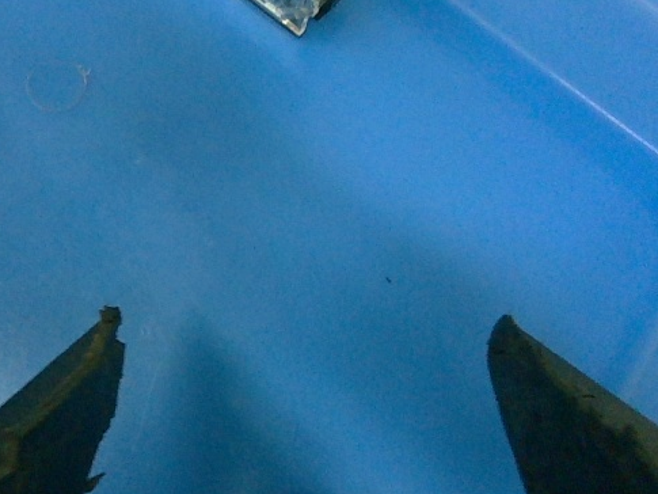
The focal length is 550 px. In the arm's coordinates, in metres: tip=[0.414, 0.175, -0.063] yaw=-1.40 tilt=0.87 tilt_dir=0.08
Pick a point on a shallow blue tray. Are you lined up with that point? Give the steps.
Shallow blue tray: at (314, 216)
Spot straight below the gripper: (281, 356)
Gap right in the image ≈ 0.009 m
Gap up in the image ≈ 0.035 m
Image right, in the arm's axes = (cos(yaw), sin(yaw)) = (cos(-1.40), sin(-1.40)) = (0.170, -0.985)
Image up, in the arm's axes = (-sin(yaw), cos(yaw)) = (0.985, 0.170)
Move = gap right × image right + gap up × image up = 0.009 × (0.170, -0.985) + 0.035 × (0.985, 0.170) = (0.036, -0.003) m
New position = tip + move = (0.414, 0.175) + (0.036, -0.003) = (0.450, 0.172) m
Distance to move = √(0.036² + (-0.003)²) = 0.036 m
Lined up (within 0.02 m)? 0.036 ≥ 0.02, so no
